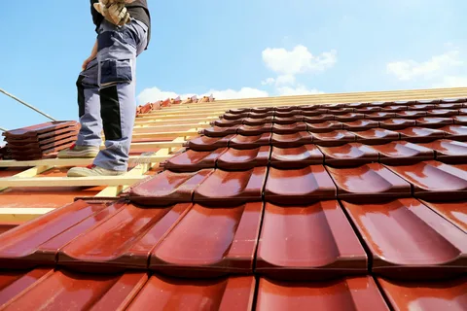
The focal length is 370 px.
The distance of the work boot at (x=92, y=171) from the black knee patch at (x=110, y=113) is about 0.30 metres.
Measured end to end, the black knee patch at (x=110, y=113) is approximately 0.26 metres.
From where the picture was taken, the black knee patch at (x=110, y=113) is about 1.86 metres away.
